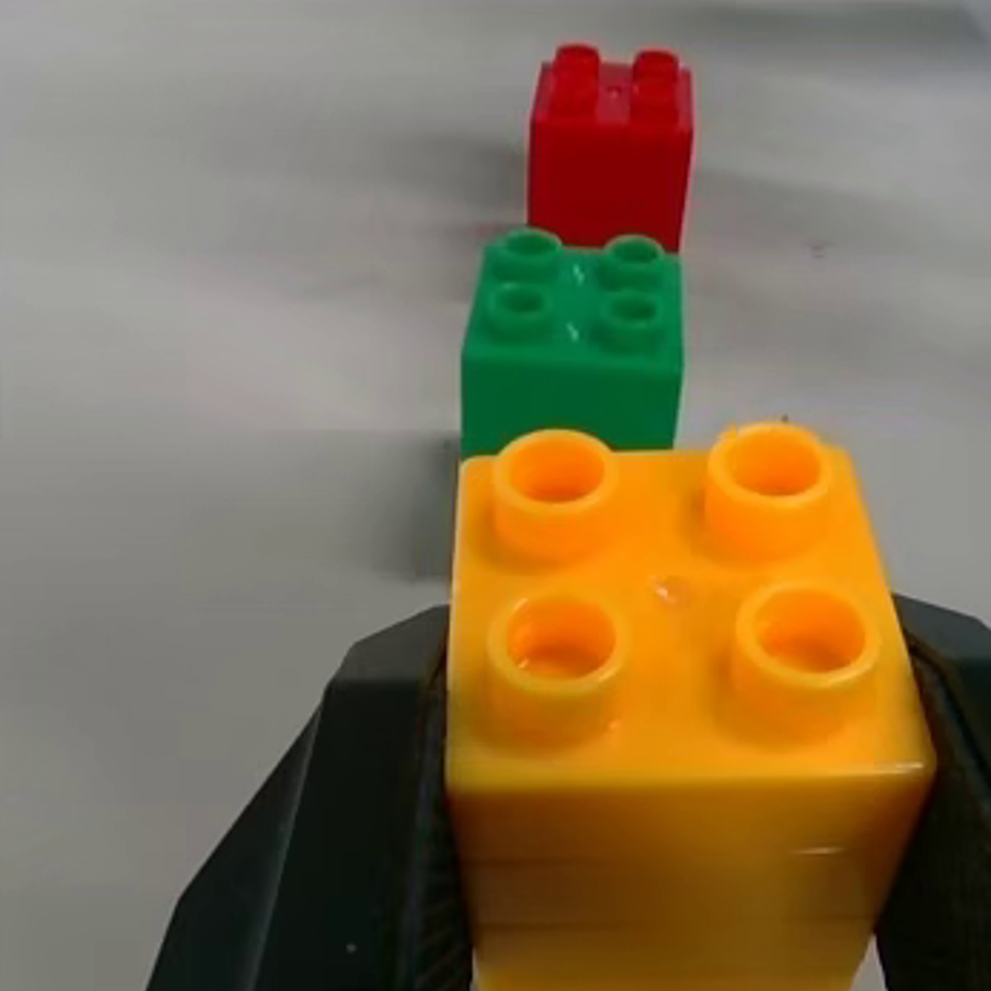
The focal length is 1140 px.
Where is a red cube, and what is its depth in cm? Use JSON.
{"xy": [611, 141], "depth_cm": 21.5}
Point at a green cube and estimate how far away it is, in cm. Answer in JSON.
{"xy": [571, 342], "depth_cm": 16.5}
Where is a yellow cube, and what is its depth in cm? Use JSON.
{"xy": [674, 720], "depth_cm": 7.5}
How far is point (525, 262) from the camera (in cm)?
17.4
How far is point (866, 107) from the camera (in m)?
0.315
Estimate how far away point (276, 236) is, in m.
0.246
